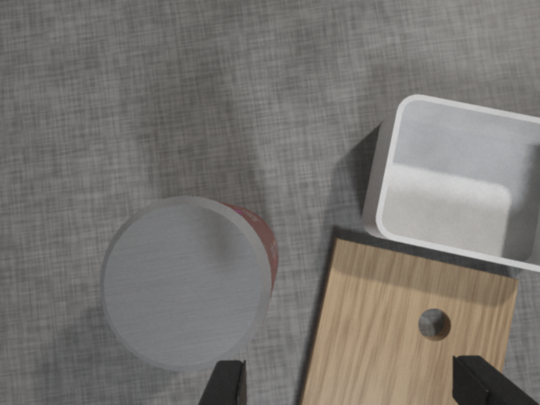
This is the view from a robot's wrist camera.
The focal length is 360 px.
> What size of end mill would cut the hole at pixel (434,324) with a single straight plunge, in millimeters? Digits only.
22
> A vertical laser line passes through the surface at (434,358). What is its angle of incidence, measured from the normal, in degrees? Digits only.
0
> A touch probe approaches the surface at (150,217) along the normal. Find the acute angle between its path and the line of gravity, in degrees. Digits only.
1
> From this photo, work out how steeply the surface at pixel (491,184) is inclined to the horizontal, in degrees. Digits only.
0
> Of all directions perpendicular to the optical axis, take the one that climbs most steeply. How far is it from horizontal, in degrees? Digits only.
4
